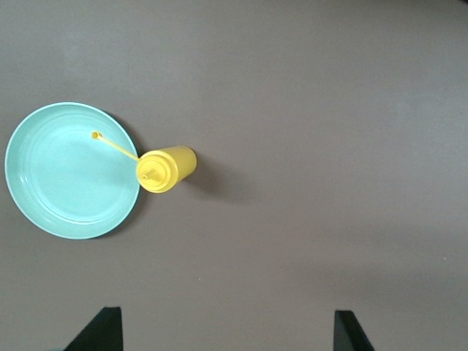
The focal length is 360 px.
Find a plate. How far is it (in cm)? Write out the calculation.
Position in the image: (72, 183)
Edges: (72, 102), (72, 238)
Span in pixels = 238 - 102 = 136 px
Actual span ≈ 19.9 cm
Distance from the camera = focal length × actual span / span in pixels = 360 × 19.9 / 136 = 52.7 cm
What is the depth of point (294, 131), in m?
0.53
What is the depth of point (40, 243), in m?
0.56
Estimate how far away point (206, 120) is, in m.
0.53
